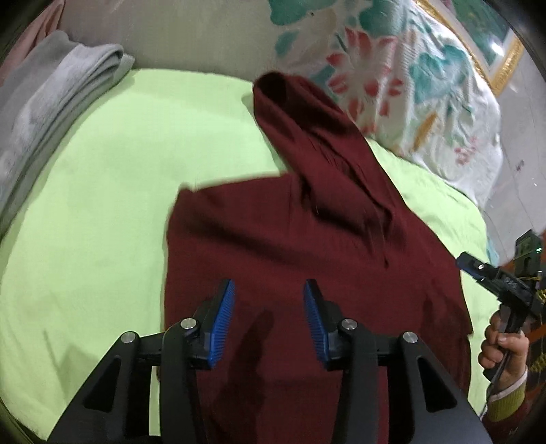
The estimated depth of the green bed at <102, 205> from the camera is 16.0 cm.
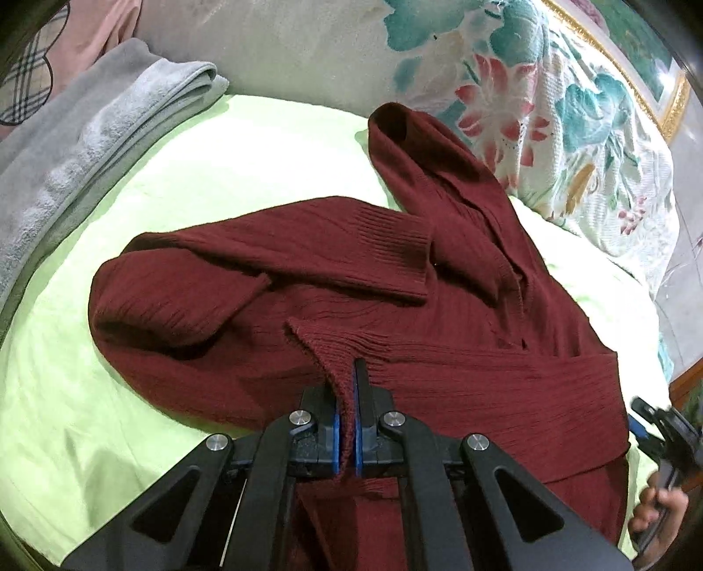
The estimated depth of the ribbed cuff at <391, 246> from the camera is 21.2 cm.
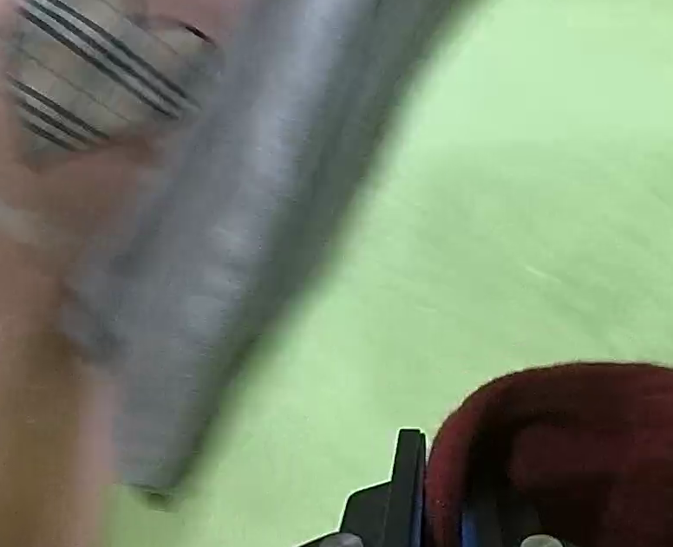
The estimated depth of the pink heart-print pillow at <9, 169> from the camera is 41.4 cm.
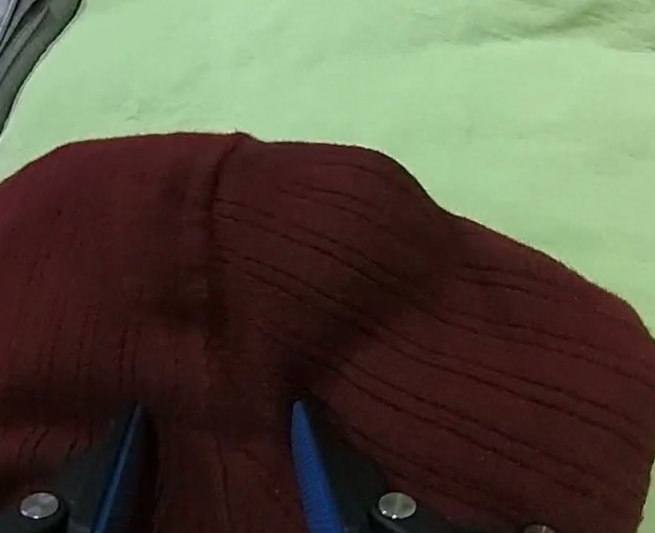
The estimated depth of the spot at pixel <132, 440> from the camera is 9.0 cm.
